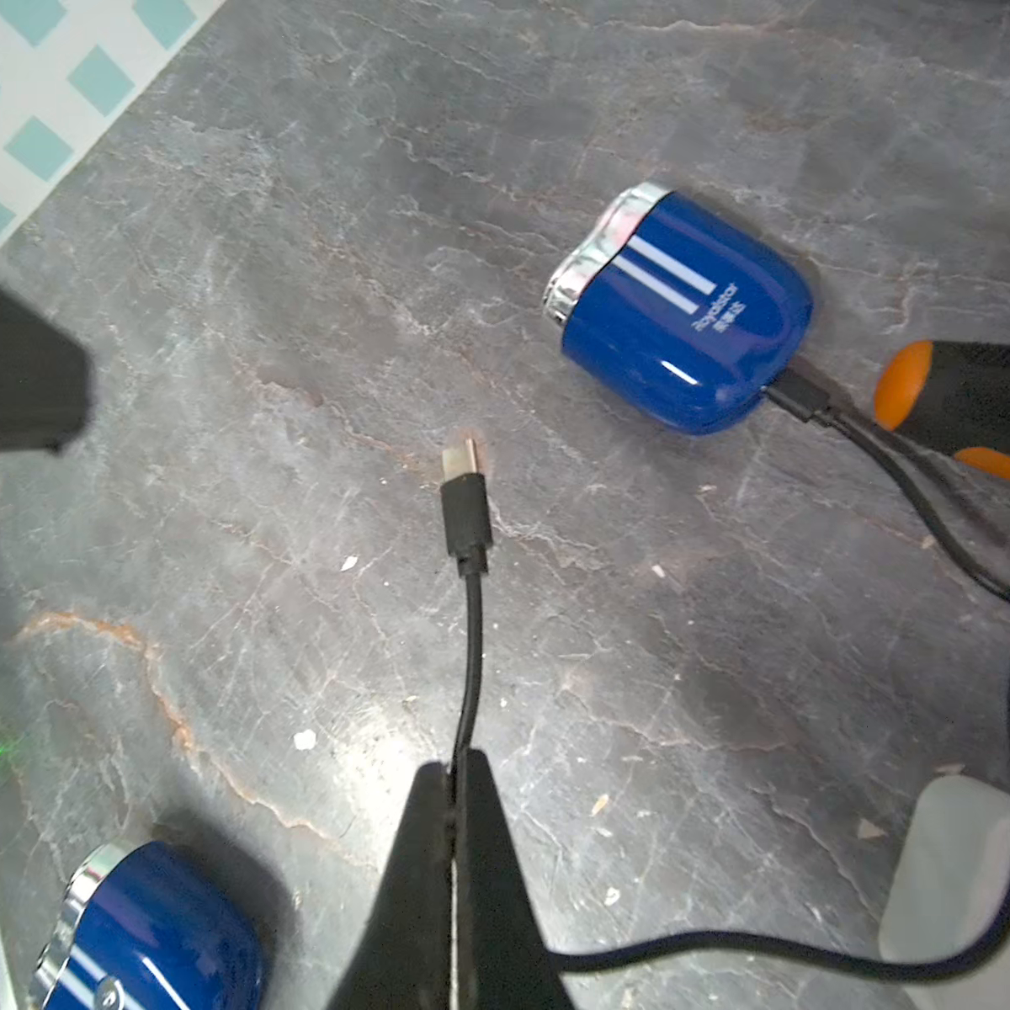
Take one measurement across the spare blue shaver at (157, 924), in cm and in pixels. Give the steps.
True size ≈ 6.0 cm
Edge pixels: (56, 924), (253, 924)
Size in the image = 253 − 56 = 197 px
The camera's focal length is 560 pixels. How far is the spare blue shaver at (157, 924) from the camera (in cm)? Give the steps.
Depth = focal length × true size ÷ size in the image = 560 × 6.0 ÷ 197 = 17.1 cm
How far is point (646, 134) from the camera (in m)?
0.211
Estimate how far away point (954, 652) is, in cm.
14.5
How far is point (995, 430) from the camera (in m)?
0.132
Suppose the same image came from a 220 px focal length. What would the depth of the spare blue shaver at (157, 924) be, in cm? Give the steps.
Depth = focal length × true size ÷ size in the image = 220 × 6.0 ÷ 197 = 6.7 cm
